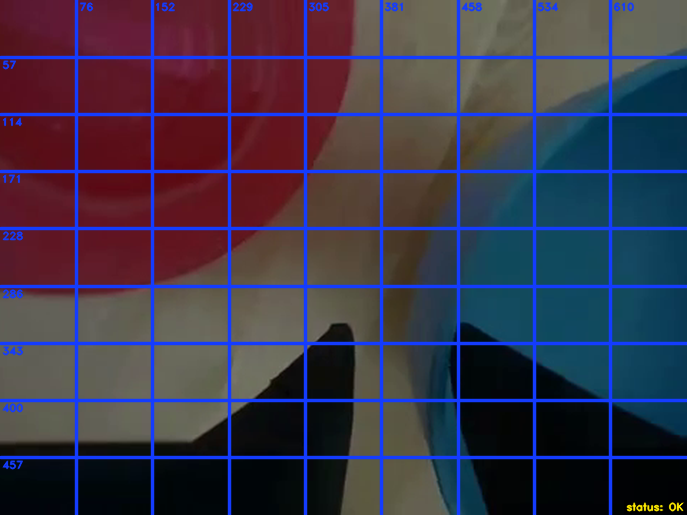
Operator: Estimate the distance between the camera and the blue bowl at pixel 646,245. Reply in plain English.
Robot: The blue bowl at pixel 646,245 lies at roughly 16.0 centimeters from the camera.
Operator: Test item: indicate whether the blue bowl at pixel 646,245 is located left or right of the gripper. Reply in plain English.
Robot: In this image, the blue bowl at pixel 646,245 sits on the gripper's right.
